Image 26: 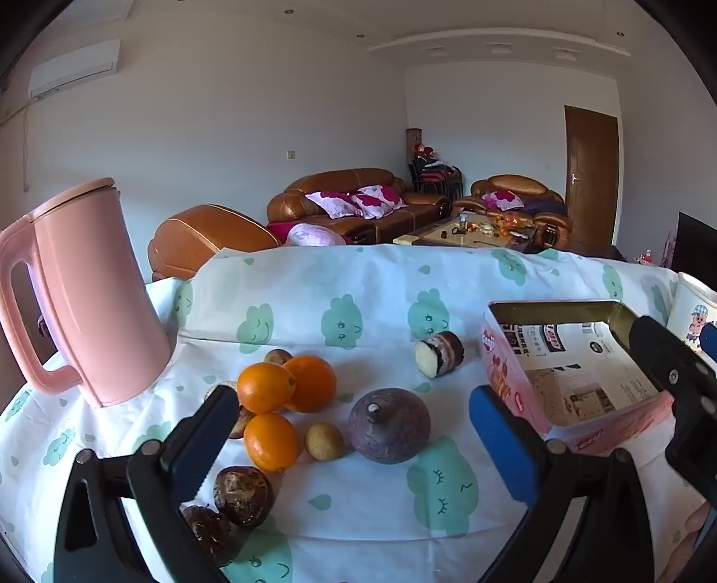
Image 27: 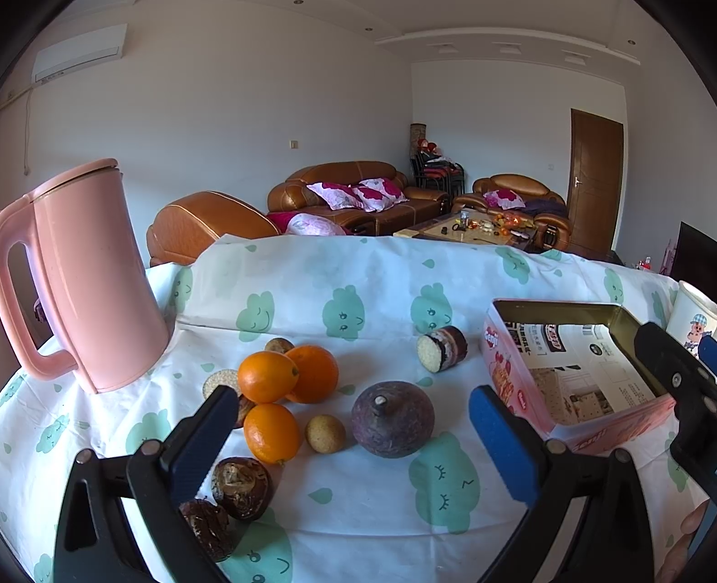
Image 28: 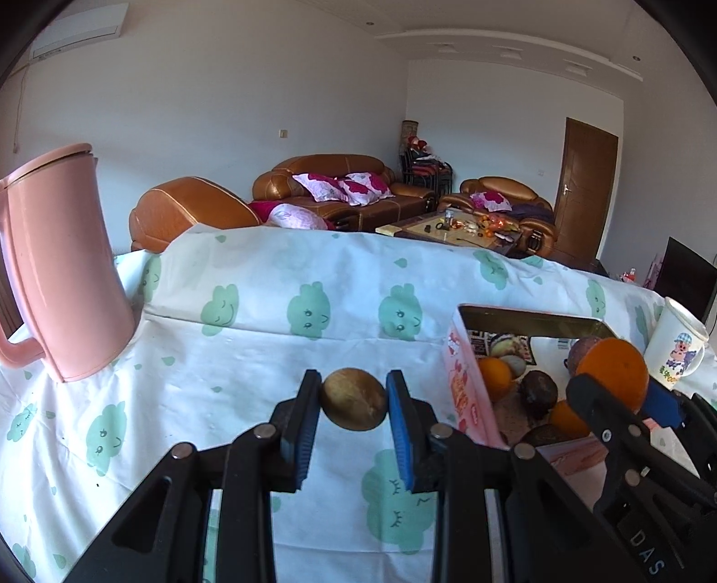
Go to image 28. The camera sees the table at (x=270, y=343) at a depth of 24.2cm.
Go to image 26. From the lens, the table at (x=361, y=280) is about 30.6cm away.
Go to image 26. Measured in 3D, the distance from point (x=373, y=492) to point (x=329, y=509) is 2.8cm.
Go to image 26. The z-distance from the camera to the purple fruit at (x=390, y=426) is 13.7cm.
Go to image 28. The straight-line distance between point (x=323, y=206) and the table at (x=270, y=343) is 194.4cm.
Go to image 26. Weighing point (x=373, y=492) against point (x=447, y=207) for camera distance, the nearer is point (x=373, y=492).
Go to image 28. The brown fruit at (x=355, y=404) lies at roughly 9.9cm from the camera.
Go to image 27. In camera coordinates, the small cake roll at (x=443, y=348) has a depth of 20.6cm.
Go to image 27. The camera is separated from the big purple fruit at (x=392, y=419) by 13.6cm.
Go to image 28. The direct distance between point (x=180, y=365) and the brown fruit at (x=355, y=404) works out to 18.3cm.
